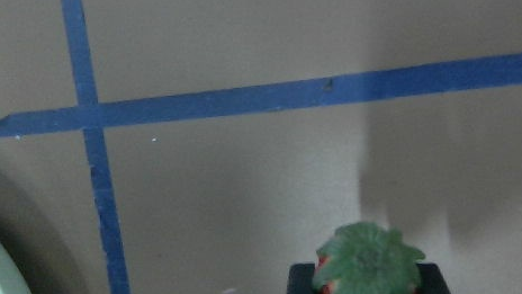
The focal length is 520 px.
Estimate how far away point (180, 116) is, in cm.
19.6
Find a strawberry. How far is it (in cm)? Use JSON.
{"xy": [366, 278], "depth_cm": 13.7}
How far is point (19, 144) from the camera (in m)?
0.218
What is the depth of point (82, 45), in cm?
20.4
